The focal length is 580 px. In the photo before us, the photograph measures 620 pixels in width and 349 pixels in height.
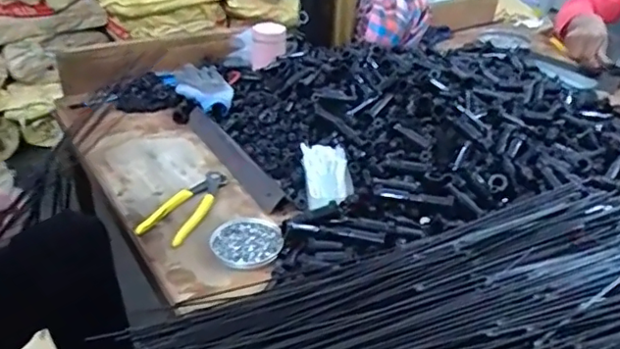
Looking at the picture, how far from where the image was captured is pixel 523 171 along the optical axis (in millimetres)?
801

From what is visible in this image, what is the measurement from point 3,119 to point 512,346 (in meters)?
2.087

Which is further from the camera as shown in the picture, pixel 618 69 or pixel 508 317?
pixel 618 69

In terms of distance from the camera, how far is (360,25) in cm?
124.8

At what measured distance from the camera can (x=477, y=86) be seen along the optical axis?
3.167 ft

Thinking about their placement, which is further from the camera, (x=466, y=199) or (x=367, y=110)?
(x=367, y=110)

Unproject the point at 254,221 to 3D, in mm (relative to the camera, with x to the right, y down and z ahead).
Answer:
(-73, 61, 766)

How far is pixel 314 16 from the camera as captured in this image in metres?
1.212

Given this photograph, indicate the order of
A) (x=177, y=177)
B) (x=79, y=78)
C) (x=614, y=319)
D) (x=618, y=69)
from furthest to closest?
(x=618, y=69)
(x=79, y=78)
(x=177, y=177)
(x=614, y=319)

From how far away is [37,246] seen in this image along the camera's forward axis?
939 mm

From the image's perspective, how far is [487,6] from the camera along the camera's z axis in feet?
5.064

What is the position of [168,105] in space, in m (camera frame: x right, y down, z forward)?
(-0.253, -0.124, 1.039)

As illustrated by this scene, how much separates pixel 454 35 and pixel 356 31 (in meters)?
0.339

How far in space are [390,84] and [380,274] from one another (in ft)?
1.383

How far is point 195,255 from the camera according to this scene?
716 millimetres

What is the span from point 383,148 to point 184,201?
29.3cm

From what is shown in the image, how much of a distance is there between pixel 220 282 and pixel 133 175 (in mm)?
277

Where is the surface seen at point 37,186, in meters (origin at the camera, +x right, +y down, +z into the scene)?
(-0.336, 0.015, 0.718)

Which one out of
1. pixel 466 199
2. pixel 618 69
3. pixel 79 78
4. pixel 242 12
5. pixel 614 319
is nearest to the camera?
pixel 614 319

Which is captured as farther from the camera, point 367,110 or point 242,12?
point 242,12

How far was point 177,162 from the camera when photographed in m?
0.901

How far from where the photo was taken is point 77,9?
213.6 centimetres

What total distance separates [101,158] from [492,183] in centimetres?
57.8
